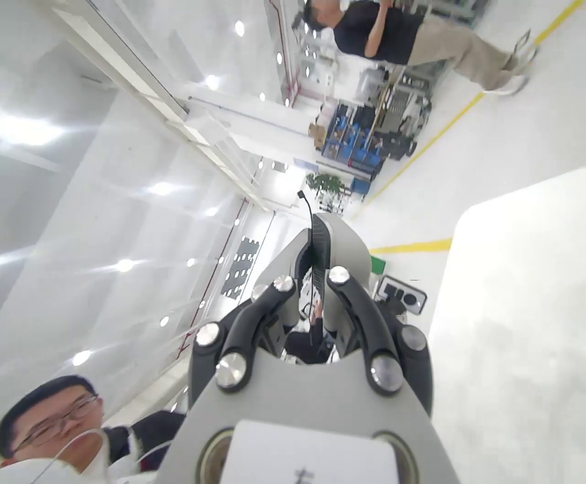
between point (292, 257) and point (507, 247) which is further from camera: The more distant is point (507, 247).
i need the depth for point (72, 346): The camera is 12.3 feet from point (72, 346).
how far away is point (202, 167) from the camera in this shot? It's roughly 19.1 feet from the lens.
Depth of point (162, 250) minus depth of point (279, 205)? Roughly -9.0 feet.
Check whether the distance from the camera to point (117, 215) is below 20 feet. yes
